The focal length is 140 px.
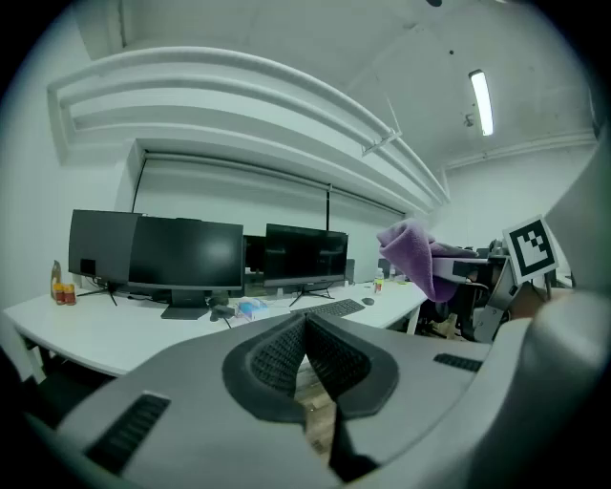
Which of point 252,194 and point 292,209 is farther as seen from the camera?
point 292,209

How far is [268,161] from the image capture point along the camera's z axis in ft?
3.73

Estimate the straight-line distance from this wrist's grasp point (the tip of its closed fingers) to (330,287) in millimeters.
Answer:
1215

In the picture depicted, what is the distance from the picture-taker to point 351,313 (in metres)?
0.74

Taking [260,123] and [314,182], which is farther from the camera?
[314,182]

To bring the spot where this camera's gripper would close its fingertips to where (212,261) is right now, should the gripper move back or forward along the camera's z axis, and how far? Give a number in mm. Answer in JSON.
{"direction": "forward", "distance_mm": 520}

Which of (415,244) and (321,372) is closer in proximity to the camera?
(321,372)

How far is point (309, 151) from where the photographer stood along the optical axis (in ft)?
4.12

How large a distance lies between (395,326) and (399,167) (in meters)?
2.14

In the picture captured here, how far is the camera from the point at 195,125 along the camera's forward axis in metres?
0.76

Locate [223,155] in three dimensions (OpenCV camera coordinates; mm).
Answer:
(-680, -718, 988)

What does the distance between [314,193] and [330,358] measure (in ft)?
5.10

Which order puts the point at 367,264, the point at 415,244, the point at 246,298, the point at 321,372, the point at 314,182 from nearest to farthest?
the point at 321,372, the point at 415,244, the point at 246,298, the point at 314,182, the point at 367,264

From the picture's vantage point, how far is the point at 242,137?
36.76 inches

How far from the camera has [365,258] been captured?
1865 millimetres

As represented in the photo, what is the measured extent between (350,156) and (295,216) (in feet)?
2.81

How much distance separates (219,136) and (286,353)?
4.375 ft

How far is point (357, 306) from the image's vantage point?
829 millimetres

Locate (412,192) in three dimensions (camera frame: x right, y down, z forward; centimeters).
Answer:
(184.7, -86.6, 210.3)

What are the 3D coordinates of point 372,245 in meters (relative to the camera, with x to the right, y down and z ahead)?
(0.949, 0.053, 1.958)

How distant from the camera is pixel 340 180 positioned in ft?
4.74

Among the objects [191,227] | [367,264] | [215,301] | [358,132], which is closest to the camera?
[191,227]

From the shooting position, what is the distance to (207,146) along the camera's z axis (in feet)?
2.79

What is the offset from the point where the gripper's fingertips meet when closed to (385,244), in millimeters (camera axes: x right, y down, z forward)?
(128, -49, 122)

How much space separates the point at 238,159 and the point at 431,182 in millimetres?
2462

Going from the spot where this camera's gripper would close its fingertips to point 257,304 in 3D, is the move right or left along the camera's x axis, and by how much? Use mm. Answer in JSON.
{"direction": "left", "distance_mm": 248}

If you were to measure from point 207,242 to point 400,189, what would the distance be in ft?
8.15
